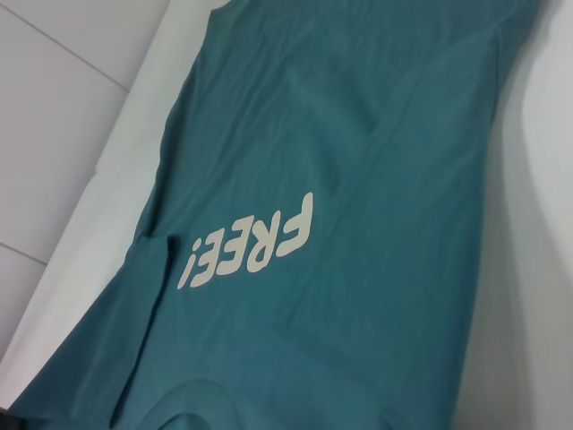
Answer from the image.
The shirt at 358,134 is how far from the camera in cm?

The shirt at 358,134 sits about 38.2 centimetres away.

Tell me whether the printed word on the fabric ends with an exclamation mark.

Yes, the printed word ends with an exclamation mark.

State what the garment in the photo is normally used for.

It is normally worn on the upper body as clothing.

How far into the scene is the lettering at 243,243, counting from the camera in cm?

43.9 centimetres from the camera.

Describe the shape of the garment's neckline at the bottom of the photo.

The neckline is curved and rounded.

